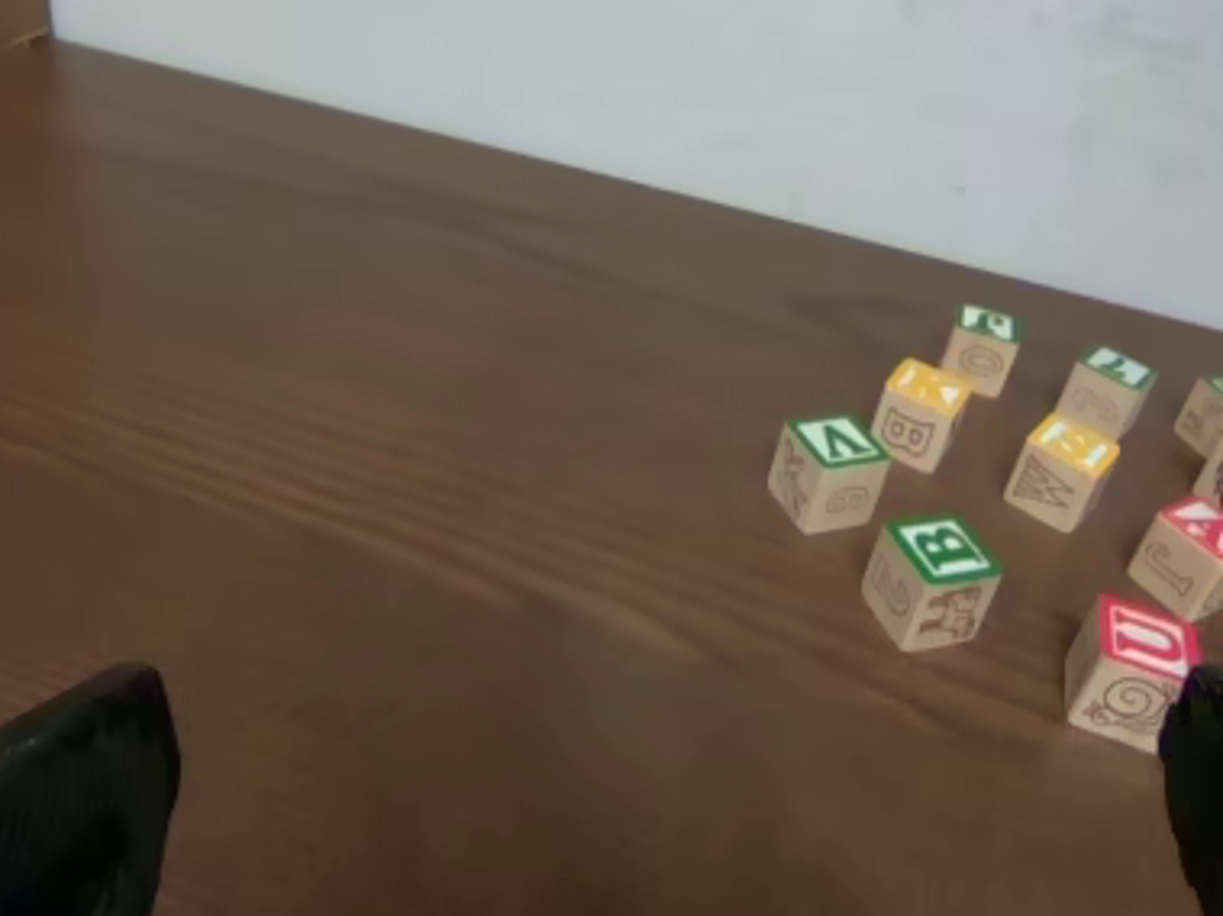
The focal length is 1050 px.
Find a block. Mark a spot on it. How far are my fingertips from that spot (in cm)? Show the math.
Where the fingertips would meet: at (651, 727), depth ≈ 9.5 cm
Block: at (930, 578), depth ≈ 32.5 cm
Forward = object depth - fingertip depth = 32.5 - 9.5 = 23.0 cm
Right of the fingertips ≈ 8.4 cm
Down from the fingertips ≈ 3.5 cm
Straight-line distance = √(forward² + right² + down²) = √(23.0² + 8.4² + 3.5²) = 24.7 cm
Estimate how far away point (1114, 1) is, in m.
0.532
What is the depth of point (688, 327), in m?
0.494
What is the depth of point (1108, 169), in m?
0.571
